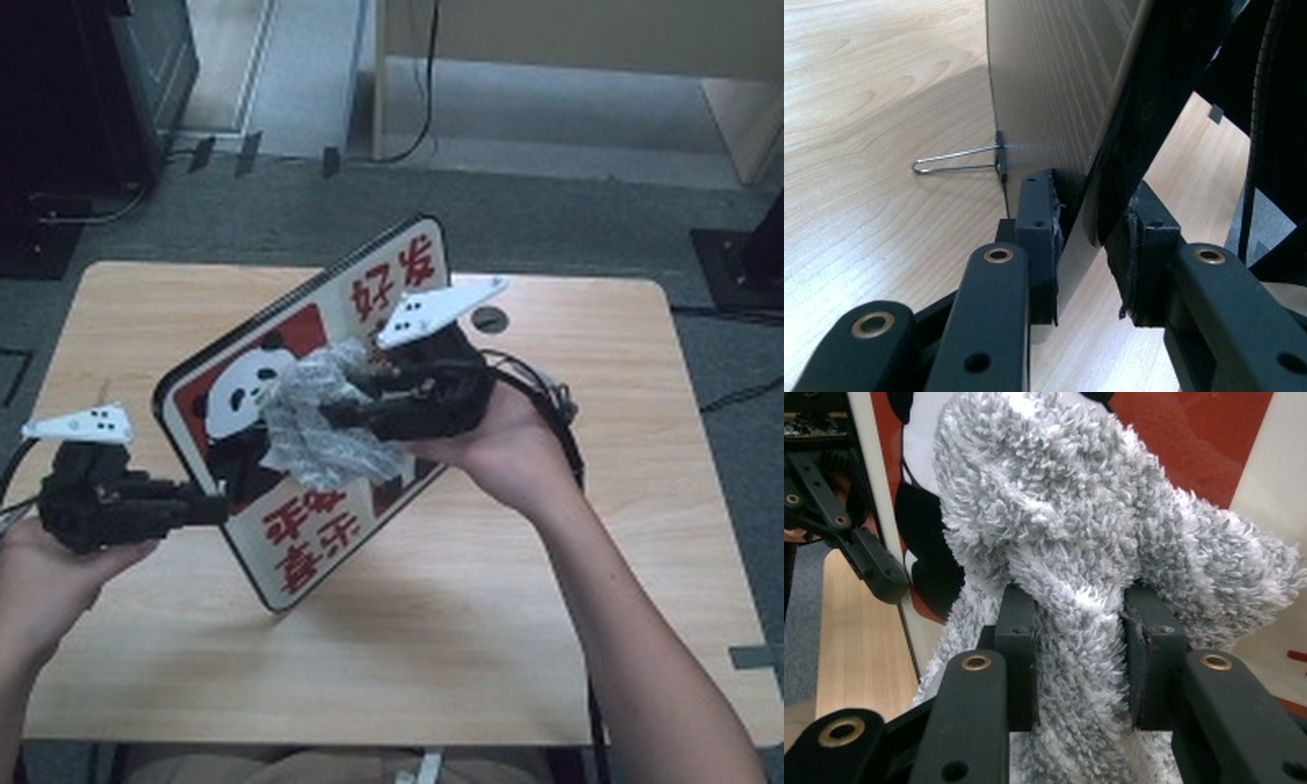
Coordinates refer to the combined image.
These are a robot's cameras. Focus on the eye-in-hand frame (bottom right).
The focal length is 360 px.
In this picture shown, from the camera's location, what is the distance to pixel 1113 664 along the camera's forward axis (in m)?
0.086

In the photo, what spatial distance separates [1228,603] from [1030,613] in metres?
0.049

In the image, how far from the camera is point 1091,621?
0.084 metres

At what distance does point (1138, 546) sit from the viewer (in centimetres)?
9.0

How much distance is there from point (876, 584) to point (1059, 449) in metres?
0.139

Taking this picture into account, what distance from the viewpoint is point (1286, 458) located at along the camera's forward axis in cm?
9.2

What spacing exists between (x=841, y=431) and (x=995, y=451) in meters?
0.163

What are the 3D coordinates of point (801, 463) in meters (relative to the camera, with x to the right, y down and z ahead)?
(-0.125, -0.064, 0.181)

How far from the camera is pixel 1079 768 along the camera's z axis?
89 mm

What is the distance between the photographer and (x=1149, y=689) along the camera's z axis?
0.255 feet

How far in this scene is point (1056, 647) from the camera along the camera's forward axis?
0.088 metres

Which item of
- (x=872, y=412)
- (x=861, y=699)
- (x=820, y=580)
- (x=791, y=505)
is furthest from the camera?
(x=820, y=580)

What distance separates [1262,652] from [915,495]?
0.497 feet

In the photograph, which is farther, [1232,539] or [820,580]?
[820,580]

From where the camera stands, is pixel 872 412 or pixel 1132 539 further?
pixel 872 412

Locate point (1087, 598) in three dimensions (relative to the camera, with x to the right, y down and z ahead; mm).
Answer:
(10, 3, 86)

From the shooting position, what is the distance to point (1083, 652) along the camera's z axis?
85 mm

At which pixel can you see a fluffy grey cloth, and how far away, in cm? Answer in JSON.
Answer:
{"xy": [1085, 515], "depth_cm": 8.4}
